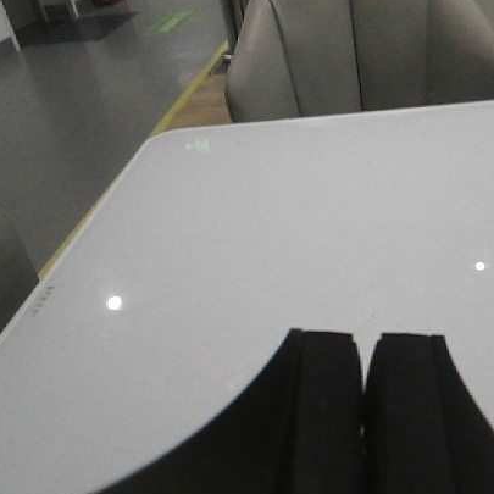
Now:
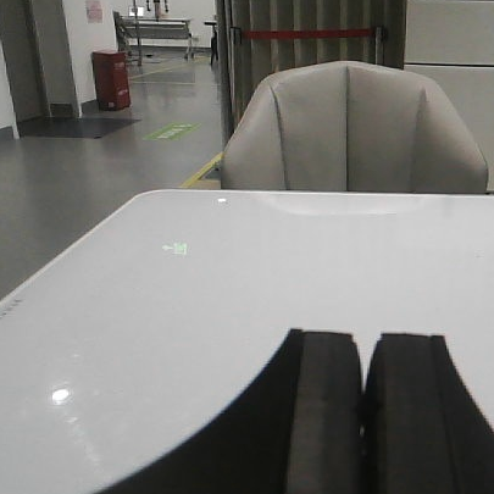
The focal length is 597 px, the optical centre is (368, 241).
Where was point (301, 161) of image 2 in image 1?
[308, 72]
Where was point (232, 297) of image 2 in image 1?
[254, 260]
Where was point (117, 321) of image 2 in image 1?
[146, 301]
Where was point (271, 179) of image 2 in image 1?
[280, 96]
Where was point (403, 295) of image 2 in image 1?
[425, 241]
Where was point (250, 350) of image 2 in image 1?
[279, 325]
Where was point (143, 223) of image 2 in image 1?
[156, 175]
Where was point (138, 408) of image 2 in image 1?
[179, 403]
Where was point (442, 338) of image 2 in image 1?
on the gripper
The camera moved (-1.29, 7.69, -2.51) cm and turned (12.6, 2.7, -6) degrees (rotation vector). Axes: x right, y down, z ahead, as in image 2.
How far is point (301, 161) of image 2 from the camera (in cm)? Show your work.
Same point in image 1: (308, 72)
Lens distortion: small
Without the rotation = (308, 72) rotated by (-12.6, -2.7, 6) degrees = (293, 200)
Parallax in y = 200 - 161 = 39 px
Pixels from centre = 200 - 241 = -41 px
Depth = (focal length × move down - pixels from centre × move ahead) / parallax = (597 × 7.69 - (-41) × (-2.51)) / 39 = (4590.93 - 102.91) / 39 = 4488.02 / 39 = 115.1 cm
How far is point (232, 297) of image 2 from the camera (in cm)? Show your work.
Same point in image 1: (254, 260)
Lens distortion: small
Without the rotation = (254, 260) rotated by (-12.6, -2.7, 6) degrees = (212, 381)
Parallax in y = 381 - 297 = 84 px
Pixels from centre = 381 - 241 = 140 px
Depth = (focal length × move down - pixels from centre × move ahead) / parallax = (597 × 7.69 - 140 × (-2.51)) / 84 = (4590.93 - (-351.4)) / 84 = 4942.33 / 84 = 58.8 cm
